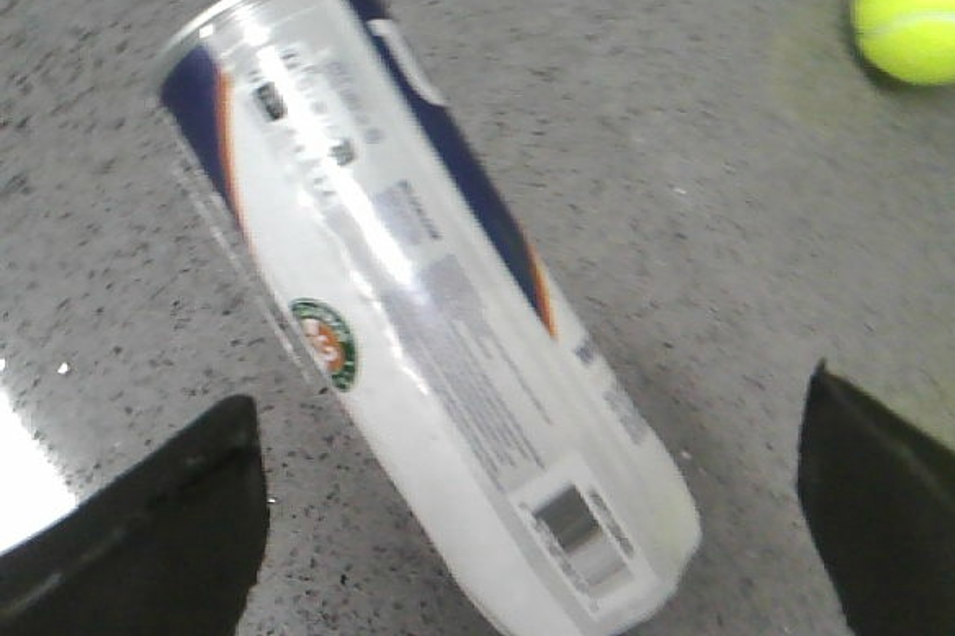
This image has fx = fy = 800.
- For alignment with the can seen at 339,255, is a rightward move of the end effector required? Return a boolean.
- false
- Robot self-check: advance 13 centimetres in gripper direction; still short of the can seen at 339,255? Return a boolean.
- false
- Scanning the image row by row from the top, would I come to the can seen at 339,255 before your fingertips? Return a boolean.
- true
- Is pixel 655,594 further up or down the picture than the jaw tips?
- down
